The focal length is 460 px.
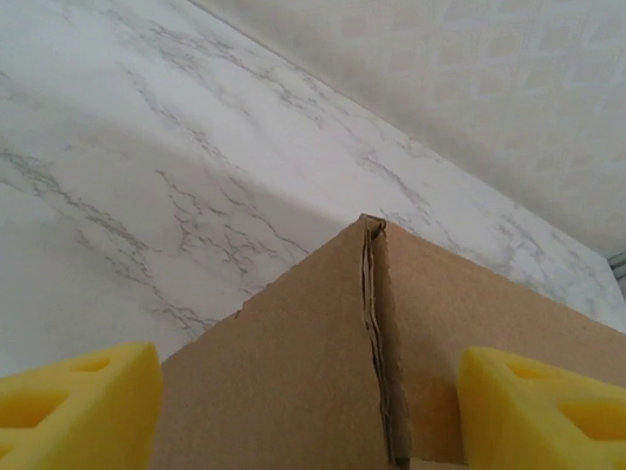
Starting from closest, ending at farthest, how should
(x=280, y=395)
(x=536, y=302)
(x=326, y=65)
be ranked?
(x=280, y=395) → (x=536, y=302) → (x=326, y=65)

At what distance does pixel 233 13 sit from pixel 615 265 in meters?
0.725

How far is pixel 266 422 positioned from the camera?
11.0 centimetres

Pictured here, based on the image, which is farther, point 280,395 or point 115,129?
point 115,129

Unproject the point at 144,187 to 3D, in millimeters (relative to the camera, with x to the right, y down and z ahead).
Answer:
(-97, -28, 264)

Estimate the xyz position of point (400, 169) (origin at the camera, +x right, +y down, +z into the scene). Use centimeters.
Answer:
(8.7, -6.5, 46.0)

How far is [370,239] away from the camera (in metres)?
0.112

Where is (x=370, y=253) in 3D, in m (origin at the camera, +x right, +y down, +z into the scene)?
(0.013, 0.004, 0.109)

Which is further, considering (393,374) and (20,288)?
(20,288)

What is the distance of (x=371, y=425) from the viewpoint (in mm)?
83

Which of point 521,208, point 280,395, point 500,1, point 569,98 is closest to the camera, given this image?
point 280,395

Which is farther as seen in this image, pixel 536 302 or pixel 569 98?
pixel 569 98

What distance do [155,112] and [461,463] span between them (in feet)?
0.900

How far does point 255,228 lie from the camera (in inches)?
11.89

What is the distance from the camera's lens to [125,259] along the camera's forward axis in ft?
0.774

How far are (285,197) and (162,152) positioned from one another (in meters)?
0.092

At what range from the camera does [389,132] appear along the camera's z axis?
0.481 m

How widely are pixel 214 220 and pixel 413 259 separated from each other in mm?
192

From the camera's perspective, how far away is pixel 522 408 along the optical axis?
0.069 meters

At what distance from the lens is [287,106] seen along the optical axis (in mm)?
390

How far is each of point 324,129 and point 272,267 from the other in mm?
165

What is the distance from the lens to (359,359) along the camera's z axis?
0.309 feet

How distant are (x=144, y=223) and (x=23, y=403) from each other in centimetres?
19.0
